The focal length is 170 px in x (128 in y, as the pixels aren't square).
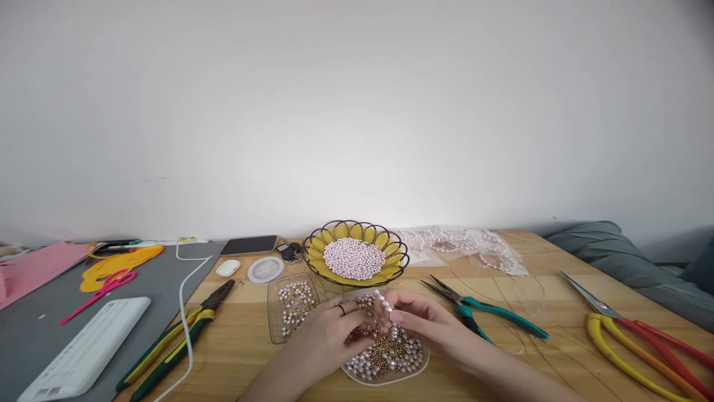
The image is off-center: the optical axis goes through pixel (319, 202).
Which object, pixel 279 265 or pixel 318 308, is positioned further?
pixel 279 265

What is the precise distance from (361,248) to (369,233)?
0.057 metres

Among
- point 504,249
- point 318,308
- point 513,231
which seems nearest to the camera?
point 318,308

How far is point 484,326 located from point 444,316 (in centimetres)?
14.6

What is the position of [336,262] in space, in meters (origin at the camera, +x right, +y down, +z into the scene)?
(0.038, 0.178, 0.387)

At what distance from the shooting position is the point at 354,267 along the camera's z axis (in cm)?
36.9

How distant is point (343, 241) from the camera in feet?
1.467

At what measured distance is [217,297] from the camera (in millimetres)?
340

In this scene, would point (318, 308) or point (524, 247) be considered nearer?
point (318, 308)

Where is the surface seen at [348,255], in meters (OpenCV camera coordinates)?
(0.068, 0.164, 0.401)

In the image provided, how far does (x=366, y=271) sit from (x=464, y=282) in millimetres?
187

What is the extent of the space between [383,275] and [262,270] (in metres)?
0.264

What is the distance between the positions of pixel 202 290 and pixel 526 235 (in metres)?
0.789

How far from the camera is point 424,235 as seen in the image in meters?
0.438

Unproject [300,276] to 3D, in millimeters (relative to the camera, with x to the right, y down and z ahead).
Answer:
(-40, 217, 381)

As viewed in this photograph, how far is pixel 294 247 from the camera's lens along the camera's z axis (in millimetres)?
463

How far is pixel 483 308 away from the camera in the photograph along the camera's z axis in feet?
0.927

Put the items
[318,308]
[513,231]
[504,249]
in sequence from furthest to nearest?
[513,231] → [504,249] → [318,308]

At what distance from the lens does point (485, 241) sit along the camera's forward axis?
0.407m

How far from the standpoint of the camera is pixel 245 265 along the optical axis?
1.410 feet

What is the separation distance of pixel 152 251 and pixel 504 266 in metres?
0.864

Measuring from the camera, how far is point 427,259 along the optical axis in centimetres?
39.2

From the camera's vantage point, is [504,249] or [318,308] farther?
[504,249]
